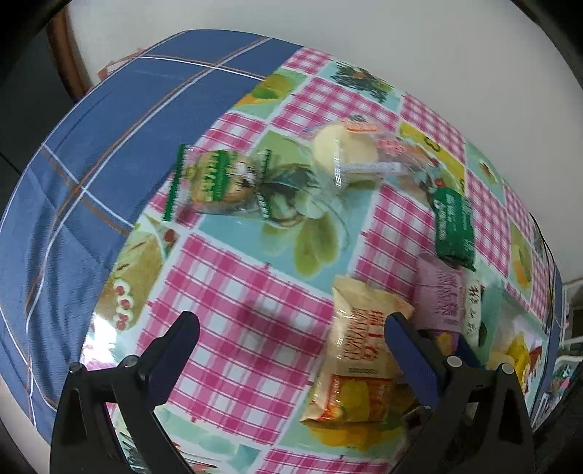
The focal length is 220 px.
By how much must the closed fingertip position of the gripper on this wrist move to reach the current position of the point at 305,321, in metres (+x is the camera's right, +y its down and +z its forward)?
(0.011, 0.015, 0.020)

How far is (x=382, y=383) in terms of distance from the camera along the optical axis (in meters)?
0.117

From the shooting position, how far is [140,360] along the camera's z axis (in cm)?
6.2

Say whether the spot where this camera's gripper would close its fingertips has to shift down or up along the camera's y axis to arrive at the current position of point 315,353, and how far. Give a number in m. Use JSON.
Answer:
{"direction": "down", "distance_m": 0.038}

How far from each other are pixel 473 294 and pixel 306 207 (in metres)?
0.184

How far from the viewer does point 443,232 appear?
176mm

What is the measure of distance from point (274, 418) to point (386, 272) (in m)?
0.143

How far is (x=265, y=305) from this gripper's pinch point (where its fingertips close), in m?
0.025

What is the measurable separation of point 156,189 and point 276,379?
173 mm

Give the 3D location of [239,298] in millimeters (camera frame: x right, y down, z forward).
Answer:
(-35, 33, 147)

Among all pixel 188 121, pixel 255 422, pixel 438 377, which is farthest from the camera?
pixel 188 121

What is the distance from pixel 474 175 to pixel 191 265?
36.9cm

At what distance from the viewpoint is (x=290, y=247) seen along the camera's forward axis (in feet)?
0.536

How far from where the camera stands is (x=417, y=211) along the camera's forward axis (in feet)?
0.637

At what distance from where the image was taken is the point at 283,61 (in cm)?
23.0

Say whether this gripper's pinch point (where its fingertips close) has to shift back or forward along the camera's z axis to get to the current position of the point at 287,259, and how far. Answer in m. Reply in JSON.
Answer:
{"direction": "forward", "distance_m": 0.030}

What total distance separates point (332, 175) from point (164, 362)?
156 millimetres

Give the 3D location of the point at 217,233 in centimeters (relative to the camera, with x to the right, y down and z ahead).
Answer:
(-5.3, -1.2, 15.6)

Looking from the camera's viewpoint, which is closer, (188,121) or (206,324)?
(206,324)

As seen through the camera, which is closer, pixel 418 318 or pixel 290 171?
pixel 418 318

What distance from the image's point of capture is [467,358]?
11.9cm

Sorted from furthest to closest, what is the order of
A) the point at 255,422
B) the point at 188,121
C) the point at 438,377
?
the point at 188,121
the point at 255,422
the point at 438,377

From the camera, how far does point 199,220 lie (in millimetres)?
156

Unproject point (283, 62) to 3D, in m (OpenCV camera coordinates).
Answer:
(-0.010, -0.261, 0.229)

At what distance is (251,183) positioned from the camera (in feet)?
0.492

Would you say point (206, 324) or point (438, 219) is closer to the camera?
point (206, 324)

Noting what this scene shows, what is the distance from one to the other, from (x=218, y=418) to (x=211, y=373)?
0.122ft
